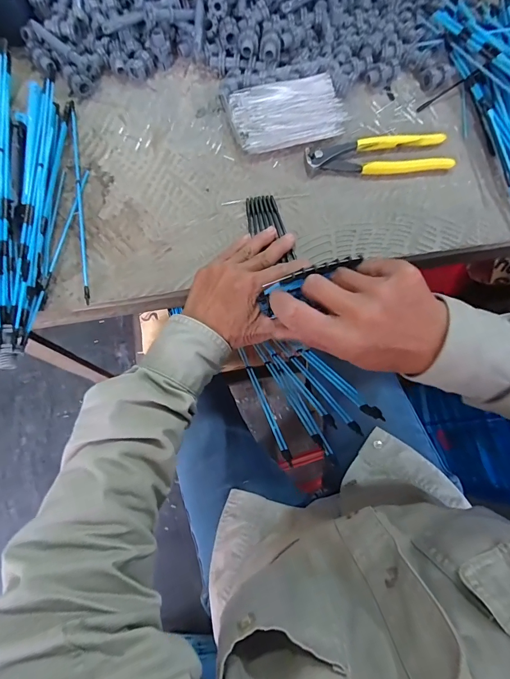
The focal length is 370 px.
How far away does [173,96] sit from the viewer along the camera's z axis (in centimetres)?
45.1

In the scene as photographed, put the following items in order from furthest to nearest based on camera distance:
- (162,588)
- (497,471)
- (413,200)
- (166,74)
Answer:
(162,588) > (497,471) > (166,74) > (413,200)

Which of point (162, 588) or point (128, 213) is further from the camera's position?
point (162, 588)

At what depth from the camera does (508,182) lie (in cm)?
40.2

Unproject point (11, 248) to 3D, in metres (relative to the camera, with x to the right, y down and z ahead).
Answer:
(-0.229, -0.085, 0.346)

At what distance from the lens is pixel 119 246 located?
15.32 inches

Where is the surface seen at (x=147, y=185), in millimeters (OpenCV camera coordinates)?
(-121, -173, 413)

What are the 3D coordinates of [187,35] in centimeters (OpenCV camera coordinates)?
(-8.3, -37.6, 45.5)

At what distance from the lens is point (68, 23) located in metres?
0.434

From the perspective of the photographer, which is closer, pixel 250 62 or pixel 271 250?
pixel 271 250

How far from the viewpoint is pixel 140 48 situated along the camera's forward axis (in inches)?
17.60

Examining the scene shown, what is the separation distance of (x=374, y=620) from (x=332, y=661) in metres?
0.041

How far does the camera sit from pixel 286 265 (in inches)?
14.10

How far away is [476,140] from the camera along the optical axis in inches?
17.07

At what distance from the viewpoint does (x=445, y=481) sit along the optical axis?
478 millimetres

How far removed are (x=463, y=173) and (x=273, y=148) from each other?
21.9 cm

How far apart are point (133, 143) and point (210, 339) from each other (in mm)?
275

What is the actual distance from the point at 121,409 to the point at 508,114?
0.515 metres

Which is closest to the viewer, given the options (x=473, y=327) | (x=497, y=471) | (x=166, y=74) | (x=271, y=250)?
(x=473, y=327)

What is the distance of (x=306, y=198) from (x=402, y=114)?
6.82 inches

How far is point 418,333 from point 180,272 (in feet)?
0.797

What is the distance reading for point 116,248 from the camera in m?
0.388
